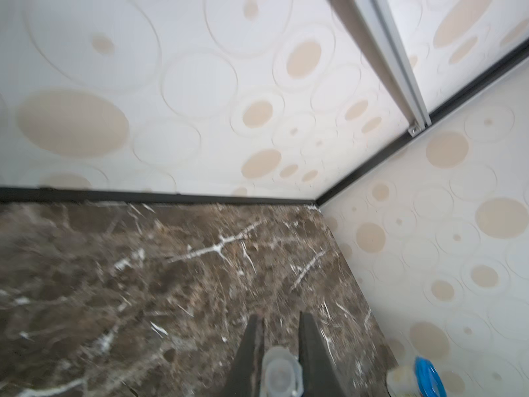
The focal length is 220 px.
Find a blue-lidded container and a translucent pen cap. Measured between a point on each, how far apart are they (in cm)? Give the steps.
Blue-lidded container: pixel (426, 377), depth: about 53.2 cm
Translucent pen cap: pixel (280, 371), depth: about 6.4 cm
Offset in the image plane: about 50.0 cm
Depth offset = 53.2 - 6.4 = 46.8 cm
Distance = sqrt(offset in the image plane^2 + depth offset^2) = sqrt(50.0^2 + 46.8^2) = 68.5 cm
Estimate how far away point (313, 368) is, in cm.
6.3
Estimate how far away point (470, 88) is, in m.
0.633
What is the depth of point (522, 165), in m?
0.578
